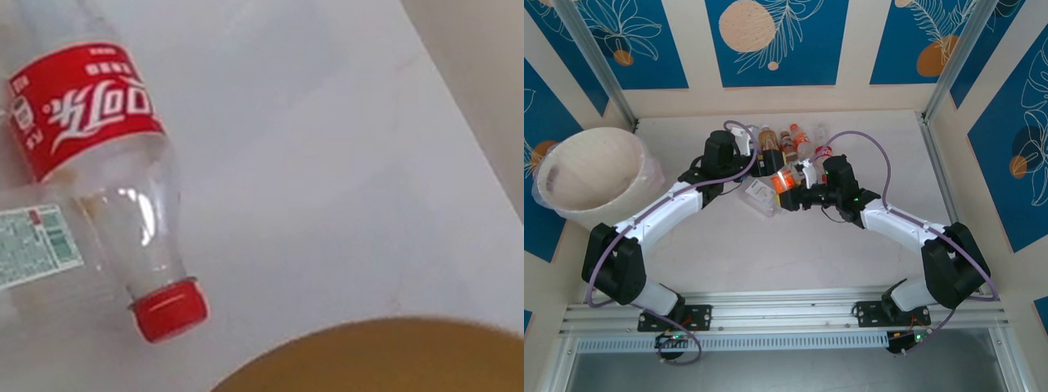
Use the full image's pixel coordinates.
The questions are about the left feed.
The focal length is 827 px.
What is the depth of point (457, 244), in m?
0.59
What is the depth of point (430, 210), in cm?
58.4
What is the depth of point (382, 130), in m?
0.59
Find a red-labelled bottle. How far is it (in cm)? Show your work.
Pixel: (88, 122)
Edges: (12, 120), (133, 62)
Span in pixels = sqrt((133 - 12)^2 + (120 - 62)^2) = 134 px
True span ≈ 5.7 cm
Depth = focal length * true span / span in pixels = 827 * 5.7 / 134 = 35.2 cm
